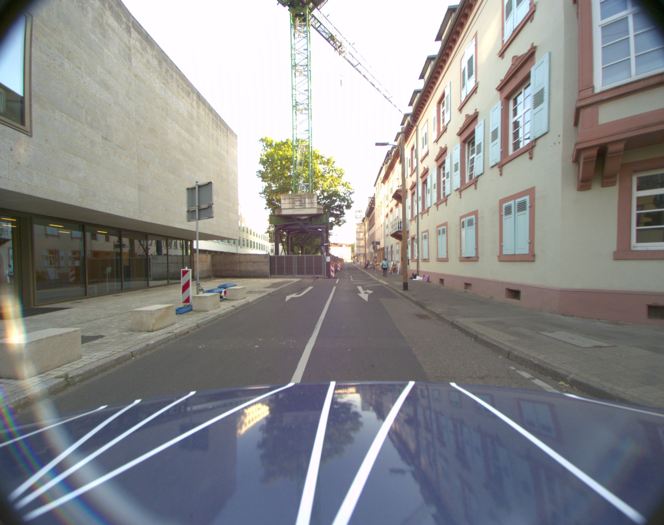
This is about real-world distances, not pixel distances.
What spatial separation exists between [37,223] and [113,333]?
22.8ft

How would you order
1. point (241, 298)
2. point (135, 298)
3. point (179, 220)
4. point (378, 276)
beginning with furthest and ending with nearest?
point (378, 276), point (179, 220), point (135, 298), point (241, 298)

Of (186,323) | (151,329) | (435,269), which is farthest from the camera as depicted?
(435,269)

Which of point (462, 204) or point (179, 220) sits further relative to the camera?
point (179, 220)

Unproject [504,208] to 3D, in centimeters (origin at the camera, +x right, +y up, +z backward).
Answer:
(538, 176, -731)

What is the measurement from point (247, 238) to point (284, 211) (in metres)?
31.6

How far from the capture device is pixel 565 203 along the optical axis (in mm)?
5323

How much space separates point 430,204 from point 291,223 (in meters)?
16.5

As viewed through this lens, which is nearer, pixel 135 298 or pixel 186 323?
pixel 186 323

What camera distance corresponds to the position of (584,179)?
15.9 ft

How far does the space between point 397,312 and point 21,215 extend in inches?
460

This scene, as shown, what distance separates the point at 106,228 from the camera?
9692 millimetres

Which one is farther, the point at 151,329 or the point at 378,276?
the point at 378,276

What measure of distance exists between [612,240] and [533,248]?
1.45 m

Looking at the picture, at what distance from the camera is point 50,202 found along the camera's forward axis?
5.85 metres

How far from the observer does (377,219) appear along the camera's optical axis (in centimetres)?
3828

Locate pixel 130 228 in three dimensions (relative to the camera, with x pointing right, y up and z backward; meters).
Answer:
(-8.60, 1.54, -9.89)

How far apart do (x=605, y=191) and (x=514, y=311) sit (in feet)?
11.1

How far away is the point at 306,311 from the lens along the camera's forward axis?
766 cm

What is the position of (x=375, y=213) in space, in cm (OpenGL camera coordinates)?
(708, 873, -3931)

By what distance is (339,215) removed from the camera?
43648mm

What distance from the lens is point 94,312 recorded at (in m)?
7.28

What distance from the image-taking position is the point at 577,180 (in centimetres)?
519
